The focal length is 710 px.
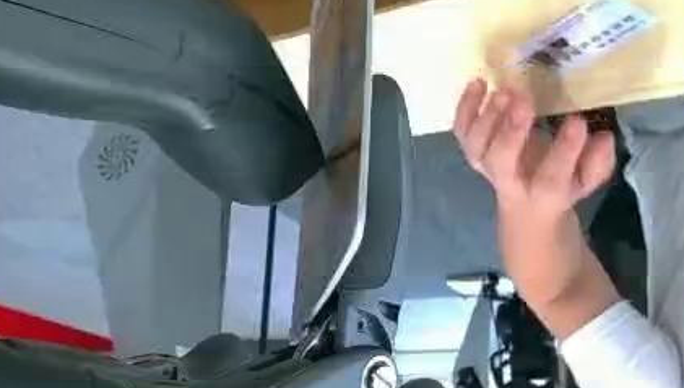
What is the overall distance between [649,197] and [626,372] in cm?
26.4

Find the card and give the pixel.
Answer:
(340, 78)

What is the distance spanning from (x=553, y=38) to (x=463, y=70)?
69 millimetres

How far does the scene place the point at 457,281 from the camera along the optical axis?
4.054 m

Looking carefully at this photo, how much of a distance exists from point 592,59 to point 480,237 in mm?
2838

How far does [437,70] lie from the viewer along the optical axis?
53.1 centimetres

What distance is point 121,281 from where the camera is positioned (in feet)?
3.829

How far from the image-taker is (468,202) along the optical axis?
2.866 meters

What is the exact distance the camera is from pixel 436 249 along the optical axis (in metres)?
3.503

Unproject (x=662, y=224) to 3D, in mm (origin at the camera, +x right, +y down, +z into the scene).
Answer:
(383, 38, 860)

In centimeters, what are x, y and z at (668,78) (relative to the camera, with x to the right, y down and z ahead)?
(24.1, -8.5, 53.5)

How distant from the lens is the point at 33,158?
2.583 m

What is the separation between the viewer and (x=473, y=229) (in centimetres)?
319.7

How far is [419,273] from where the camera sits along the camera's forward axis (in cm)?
390.0

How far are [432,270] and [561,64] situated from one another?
133.12 inches
